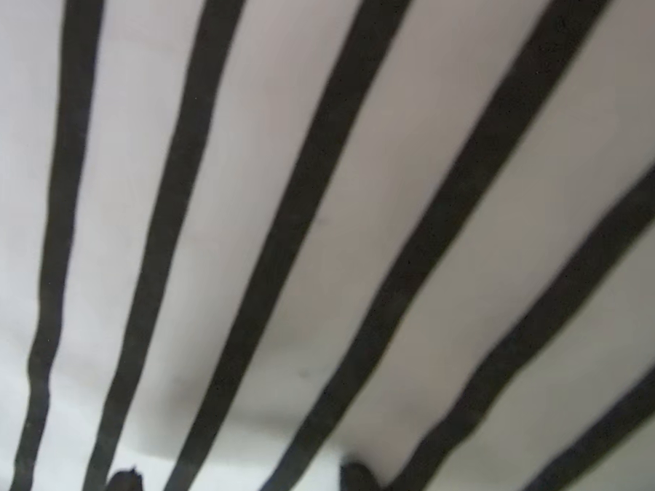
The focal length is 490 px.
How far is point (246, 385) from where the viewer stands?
9.3cm

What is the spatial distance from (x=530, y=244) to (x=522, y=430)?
0.032 m

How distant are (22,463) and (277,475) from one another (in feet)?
0.240

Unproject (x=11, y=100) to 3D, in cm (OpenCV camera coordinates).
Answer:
(-5.1, -2.2, 7.1)

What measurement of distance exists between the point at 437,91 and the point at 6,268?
84 millimetres

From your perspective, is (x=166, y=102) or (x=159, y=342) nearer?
(x=166, y=102)

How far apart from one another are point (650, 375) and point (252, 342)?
59 millimetres

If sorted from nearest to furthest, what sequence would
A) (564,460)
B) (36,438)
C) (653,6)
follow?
(653,6) → (564,460) → (36,438)

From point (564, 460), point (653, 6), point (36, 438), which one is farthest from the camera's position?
point (36, 438)

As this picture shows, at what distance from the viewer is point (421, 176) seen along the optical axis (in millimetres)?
69

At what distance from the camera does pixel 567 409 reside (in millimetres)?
84

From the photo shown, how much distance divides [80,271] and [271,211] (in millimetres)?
41

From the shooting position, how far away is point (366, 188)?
2.80 inches

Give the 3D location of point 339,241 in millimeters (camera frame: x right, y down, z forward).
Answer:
(1, -1, 76)

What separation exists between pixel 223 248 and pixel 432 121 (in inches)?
1.44

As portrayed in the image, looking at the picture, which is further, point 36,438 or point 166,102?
point 36,438

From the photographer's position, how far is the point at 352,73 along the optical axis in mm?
64

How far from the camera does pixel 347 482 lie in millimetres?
94

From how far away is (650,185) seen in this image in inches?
2.62

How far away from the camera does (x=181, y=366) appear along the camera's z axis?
94mm

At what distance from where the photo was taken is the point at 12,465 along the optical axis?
123mm

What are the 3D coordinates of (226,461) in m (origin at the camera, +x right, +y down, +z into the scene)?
(-0.022, 0.043, 0.104)
